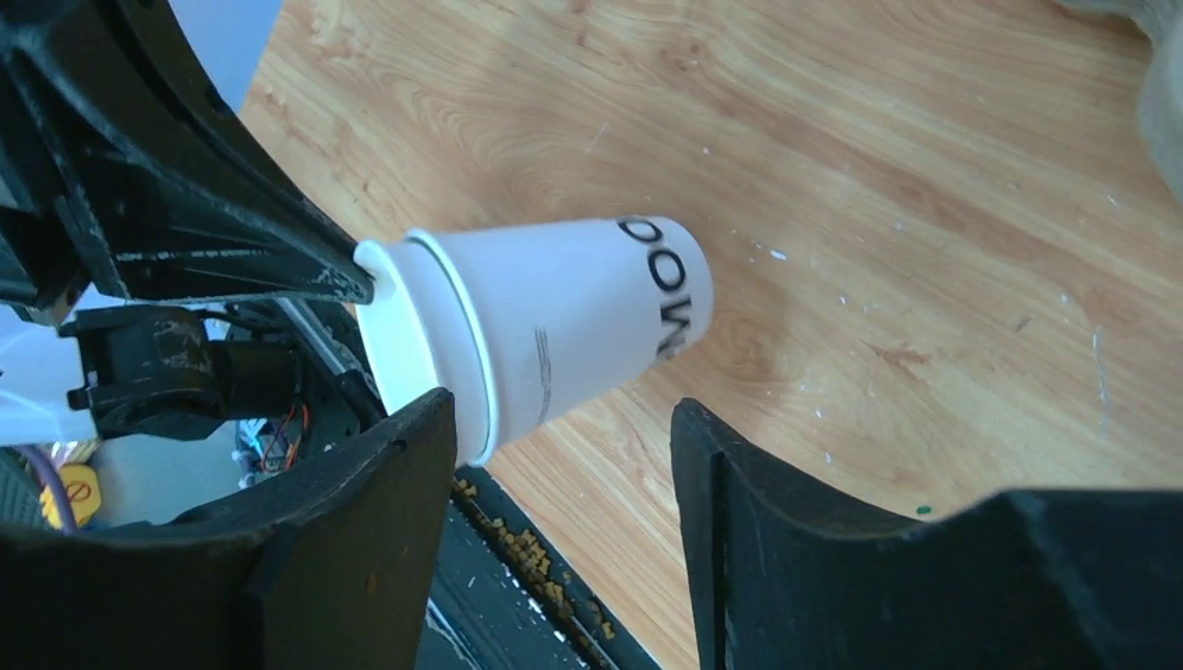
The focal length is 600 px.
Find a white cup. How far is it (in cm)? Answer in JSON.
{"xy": [581, 296], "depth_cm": 21.7}
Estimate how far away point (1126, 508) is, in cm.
3.4
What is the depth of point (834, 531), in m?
0.062
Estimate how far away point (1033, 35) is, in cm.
24.7
